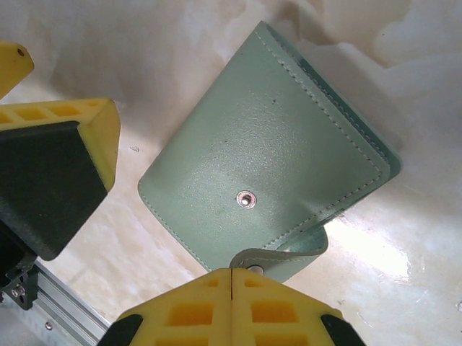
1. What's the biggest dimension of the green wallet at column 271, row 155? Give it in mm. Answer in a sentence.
In real life, the green wallet at column 271, row 155 is about 104 millimeters long.
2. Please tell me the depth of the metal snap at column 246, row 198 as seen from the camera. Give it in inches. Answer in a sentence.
Seen from the camera, the metal snap at column 246, row 198 lies at a depth of 4.7 inches.
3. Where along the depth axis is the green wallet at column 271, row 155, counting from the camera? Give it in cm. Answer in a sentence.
Relative to the camera, the green wallet at column 271, row 155 sits at a depth of 10.7 centimeters.
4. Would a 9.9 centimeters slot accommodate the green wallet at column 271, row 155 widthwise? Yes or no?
yes
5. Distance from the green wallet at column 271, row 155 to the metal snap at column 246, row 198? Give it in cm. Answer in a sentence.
The metal snap at column 246, row 198 and the green wallet at column 271, row 155 sit about 2.3 centimeters from each other.
